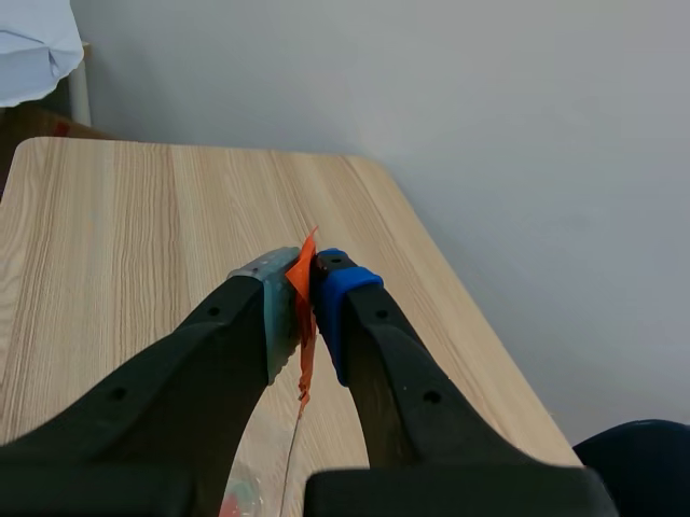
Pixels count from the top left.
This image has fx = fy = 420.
In this image, the surface at (355, 127) is behind the surface at (191, 392) by roughly 746 mm.
In camera coordinates, the surface at (504, 78) has a depth of 697 mm.
The vector from the surface at (286, 253) to the surface at (504, 78) has a length of 701 mm.
